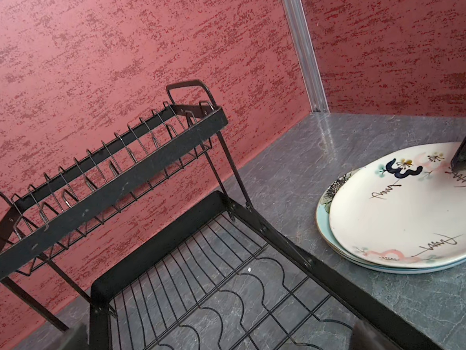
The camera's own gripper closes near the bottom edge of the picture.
**what's the forward distance to the cream plate at pixel 428,214 from the fingertips along the tool axis
Measure in centimeters. Number only.**
22.4

**How much farther forward along the gripper's axis is the dish rack at pixel 212,279 than the fingertips (centimeters)? Number only.**
24.9

**can u tell if the cream plate at pixel 428,214 is left or right of gripper**
right

